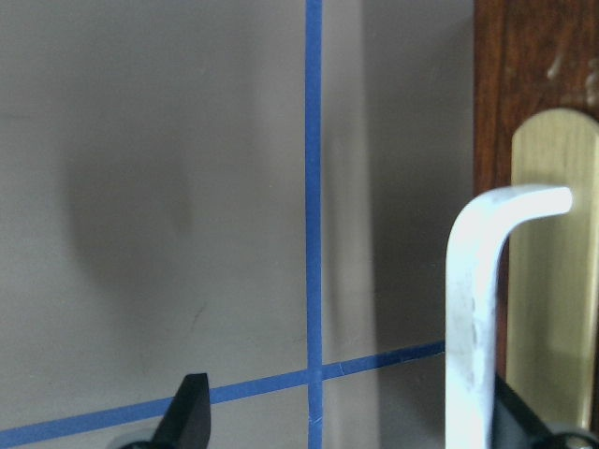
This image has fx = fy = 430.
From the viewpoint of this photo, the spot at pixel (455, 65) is 284 millimeters away.
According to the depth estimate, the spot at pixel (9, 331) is 208 millimeters from the camera.
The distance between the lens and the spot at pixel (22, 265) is 206 millimeters.
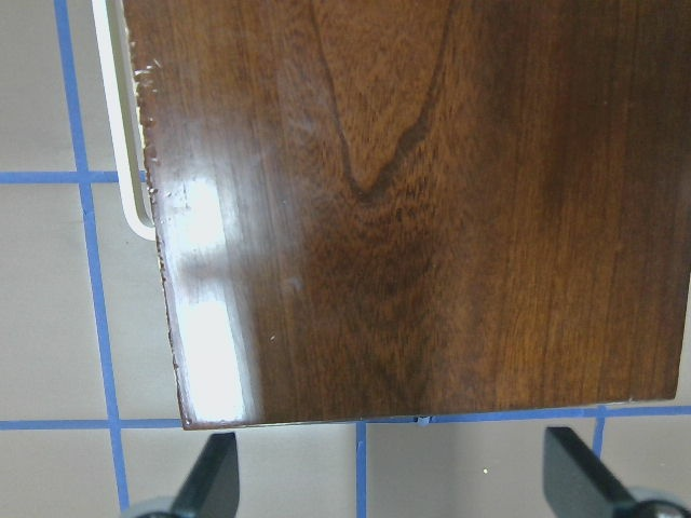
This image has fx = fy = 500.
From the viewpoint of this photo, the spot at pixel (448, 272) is 248 millimeters away.
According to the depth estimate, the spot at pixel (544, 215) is 243 millimeters from the camera.
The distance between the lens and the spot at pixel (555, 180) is 239 millimeters.
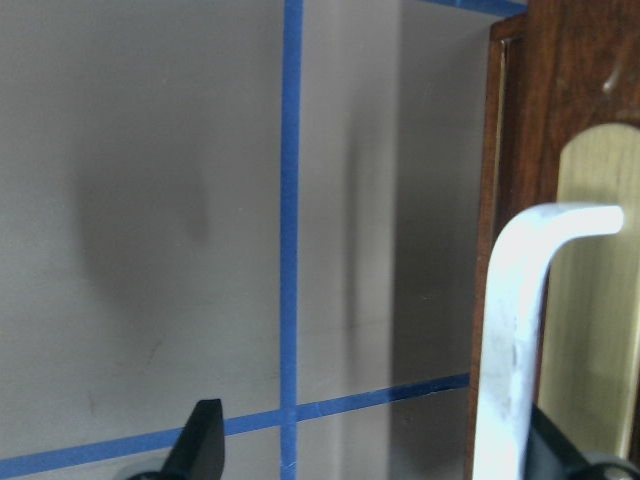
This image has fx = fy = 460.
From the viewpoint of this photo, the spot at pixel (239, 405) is 257 millimeters away.
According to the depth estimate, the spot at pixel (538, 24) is 178 millimeters from the camera.
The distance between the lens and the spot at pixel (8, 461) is 216 millimeters.
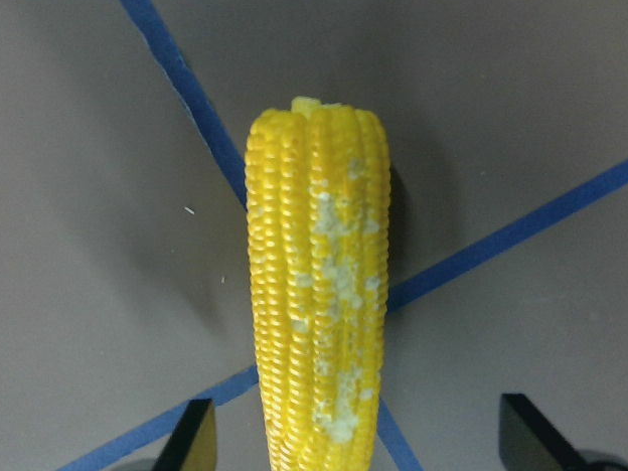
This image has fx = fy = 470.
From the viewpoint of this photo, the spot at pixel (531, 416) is 127 millimeters away.
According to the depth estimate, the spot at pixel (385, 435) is 220 millimeters from the camera.
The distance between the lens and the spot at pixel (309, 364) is 161 millimeters.
